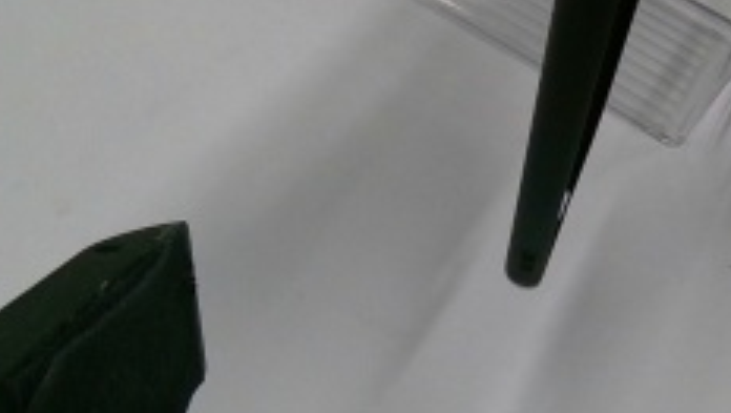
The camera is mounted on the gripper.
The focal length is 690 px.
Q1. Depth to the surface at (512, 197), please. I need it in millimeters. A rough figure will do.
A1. I'd estimate 294 millimetres.

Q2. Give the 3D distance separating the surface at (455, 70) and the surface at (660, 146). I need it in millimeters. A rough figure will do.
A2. Roughly 105 millimetres.

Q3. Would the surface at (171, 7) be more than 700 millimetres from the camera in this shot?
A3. No

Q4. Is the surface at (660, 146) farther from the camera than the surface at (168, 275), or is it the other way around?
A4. It would be the surface at (660, 146).

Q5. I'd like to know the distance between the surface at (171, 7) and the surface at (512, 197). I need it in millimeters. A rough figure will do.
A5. ~182 millimetres

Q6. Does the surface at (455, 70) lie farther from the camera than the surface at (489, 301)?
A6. Yes

